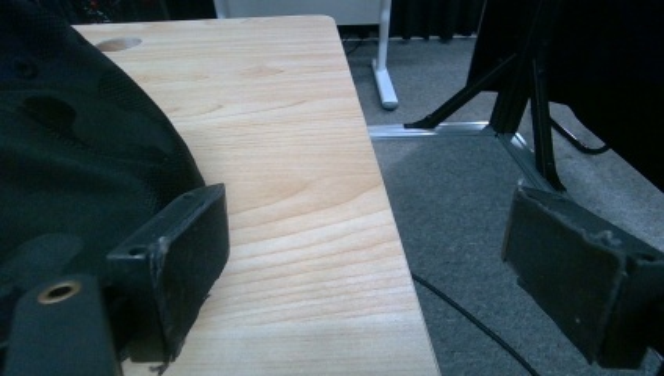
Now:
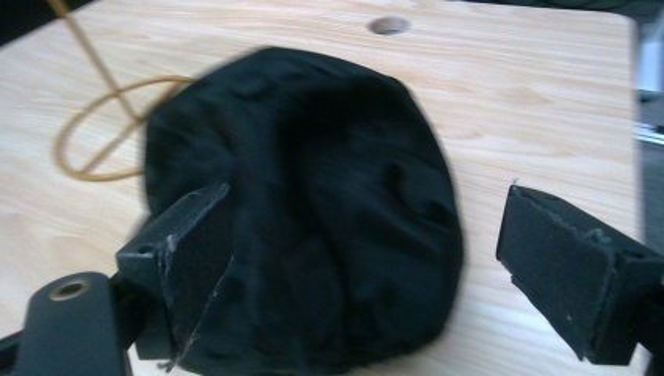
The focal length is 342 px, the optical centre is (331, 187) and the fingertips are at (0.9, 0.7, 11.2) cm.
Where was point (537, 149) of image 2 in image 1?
[277, 104]
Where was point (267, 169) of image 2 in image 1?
out of view
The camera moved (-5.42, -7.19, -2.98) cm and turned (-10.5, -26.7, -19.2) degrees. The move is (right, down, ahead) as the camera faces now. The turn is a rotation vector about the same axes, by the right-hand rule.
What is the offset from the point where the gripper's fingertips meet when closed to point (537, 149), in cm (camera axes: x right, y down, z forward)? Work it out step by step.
In image 1: (277, 104)
Lens distortion: small
With the camera's turn undone = (277, 104) rotated by (10.5, 26.7, 19.2) degrees = (487, 40)
Shift in y = 40 - 149 = -109 px
Pixels from centre = 40 - 187 = -147 px
Depth = (focal length · move down - pixels from centre · move ahead) / shift = (342 · (-7.19) - (-147) · (-2.98)) / (-109) = (-2458.98 - 438.06) / (-109) = -2897.04 / (-109) = 26.6 cm
Right of the camera ≈ 16.2 cm
Down from the camera ≈ -3.0 cm
From the fingertips = (right, down, depth) - fingertips = (16.2, -3.0, 26.6) - (0.9, 0.7, 11.2) = (15.3, -3.7, 15.4) cm
If I closed now, would that point be between the fingertips? no
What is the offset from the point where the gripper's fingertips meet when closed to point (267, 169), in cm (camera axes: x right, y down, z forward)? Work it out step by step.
In image 1: out of view, so can't triangulate
Depth by eye ≈ 14.8 cm
Right of the camera = (x - centre x) · depth / focal length = (267 - 331) · 14.8 / 342 = -2.8 cm
Down from the camera = (y - centre y) · depth / focal length = (169 - 187) · 14.8 / 342 = -0.8 cm
From the fingertips = (right, down, depth) - fingertips = (-2.8, -0.8, 14.8) - (0.9, 0.7, 11.2) = (-3.7, -1.5, 3.6) cm
If I closed now, would that point be between the fingertips? no
